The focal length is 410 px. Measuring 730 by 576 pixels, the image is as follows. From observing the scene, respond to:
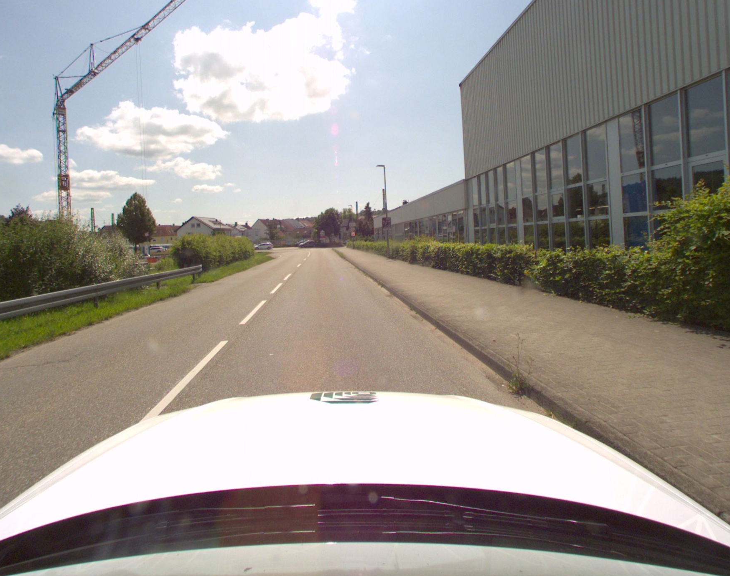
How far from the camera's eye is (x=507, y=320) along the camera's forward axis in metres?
6.65

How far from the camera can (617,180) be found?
35.6 feet

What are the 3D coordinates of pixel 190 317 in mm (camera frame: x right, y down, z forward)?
(-3821, 613, 8692)

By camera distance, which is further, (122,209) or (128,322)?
(122,209)

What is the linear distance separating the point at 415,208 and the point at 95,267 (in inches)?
972

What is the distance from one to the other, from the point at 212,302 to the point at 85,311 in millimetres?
2980

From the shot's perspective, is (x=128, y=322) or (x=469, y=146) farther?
(x=469, y=146)

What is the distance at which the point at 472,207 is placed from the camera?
20.9 meters

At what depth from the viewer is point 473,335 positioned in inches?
230

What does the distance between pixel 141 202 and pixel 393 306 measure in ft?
237

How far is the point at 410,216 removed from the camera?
113 ft

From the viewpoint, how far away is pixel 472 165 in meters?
20.1

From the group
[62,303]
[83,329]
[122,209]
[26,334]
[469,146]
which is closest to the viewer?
[26,334]

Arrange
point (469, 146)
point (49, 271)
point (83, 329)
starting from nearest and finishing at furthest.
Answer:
point (83, 329) → point (49, 271) → point (469, 146)

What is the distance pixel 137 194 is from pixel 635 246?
76.8 metres

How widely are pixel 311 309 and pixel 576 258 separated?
5.42m

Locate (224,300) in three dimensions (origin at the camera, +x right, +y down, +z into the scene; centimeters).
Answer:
(-392, 33, 1108)

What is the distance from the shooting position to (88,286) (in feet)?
36.9

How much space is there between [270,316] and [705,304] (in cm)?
687

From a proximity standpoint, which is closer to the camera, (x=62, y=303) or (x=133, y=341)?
(x=133, y=341)

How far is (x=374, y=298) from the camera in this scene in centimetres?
1074

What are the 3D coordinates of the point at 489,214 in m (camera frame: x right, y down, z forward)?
(5.70, -3.41, 18.88)

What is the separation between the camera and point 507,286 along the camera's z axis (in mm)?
10218
